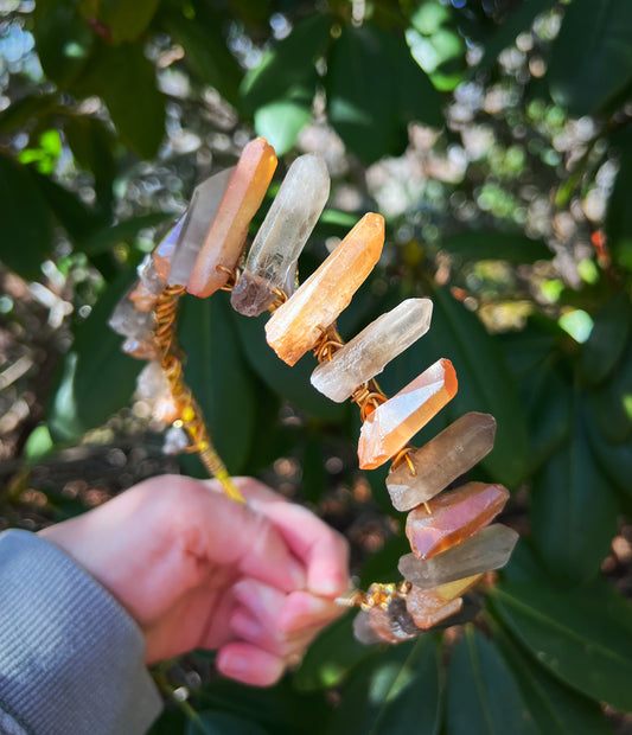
### For this image, is point column 182, row 435 less than 70 cm away from the camera? (yes/no)
yes

### Distance, the pale yellow crystal near column 326, row 292 to the white quartz crystal near column 282, row 236? Reply in plain English.
The vector from the pale yellow crystal near column 326, row 292 to the white quartz crystal near column 282, row 236 has a length of 2.1 cm.

### farther from camera: point column 203, row 617 than the pale yellow crystal near column 326, row 292? (yes/no)
yes

### Looking at this photo, what's the depth of the white quartz crystal near column 282, row 236? Reply in plain English.
From the lens, the white quartz crystal near column 282, row 236 is about 28.5 cm away.

### Is point column 270, row 544 further back in the scene than the orange quartz crystal near column 232, row 218? (yes/no)
yes

### i need the depth for point column 554, row 536
Reply in plain English.
In camera coordinates, point column 554, row 536 has a depth of 42.2 cm.

### Find the distance between point column 554, row 536 and the orange quartz crystal near column 232, row 218. Reply in plain English.
The distance from point column 554, row 536 to the orange quartz crystal near column 232, row 218 is 20.8 cm.

